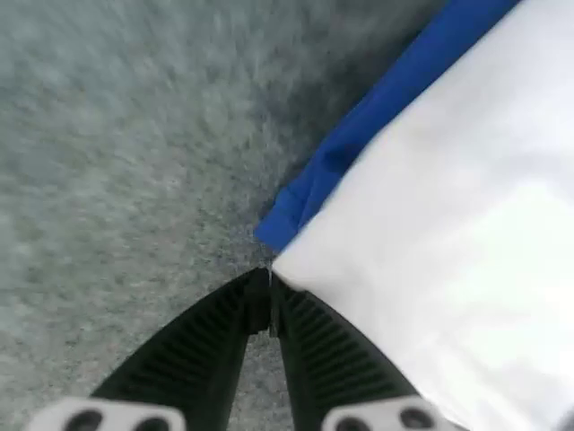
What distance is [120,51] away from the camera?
0.463 ft

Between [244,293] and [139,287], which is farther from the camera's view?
[139,287]

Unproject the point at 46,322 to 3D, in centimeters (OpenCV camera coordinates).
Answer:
(-11.9, 5.1, 19.3)

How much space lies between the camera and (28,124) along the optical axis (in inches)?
5.99

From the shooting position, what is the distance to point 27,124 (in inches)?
5.99

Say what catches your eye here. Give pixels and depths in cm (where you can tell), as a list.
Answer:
- blue shirt (378,117): 13.5 cm
- white shirt (447,224)

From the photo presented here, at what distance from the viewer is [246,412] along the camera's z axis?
0.706ft

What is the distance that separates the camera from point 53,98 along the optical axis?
0.15m

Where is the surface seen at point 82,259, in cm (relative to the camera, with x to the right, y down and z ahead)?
(-9.4, 1.9, 17.8)

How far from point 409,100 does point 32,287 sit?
18.0cm

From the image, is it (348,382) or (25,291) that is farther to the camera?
(25,291)

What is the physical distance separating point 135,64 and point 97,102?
2.1 centimetres

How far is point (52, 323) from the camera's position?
7.62 inches

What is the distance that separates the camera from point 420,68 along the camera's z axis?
0.13m

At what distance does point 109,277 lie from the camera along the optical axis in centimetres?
18.2

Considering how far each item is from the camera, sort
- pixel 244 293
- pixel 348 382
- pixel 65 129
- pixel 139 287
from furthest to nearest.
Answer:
1. pixel 139 287
2. pixel 65 129
3. pixel 244 293
4. pixel 348 382

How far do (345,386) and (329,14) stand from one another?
0.11 m

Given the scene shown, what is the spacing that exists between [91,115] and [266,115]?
65mm
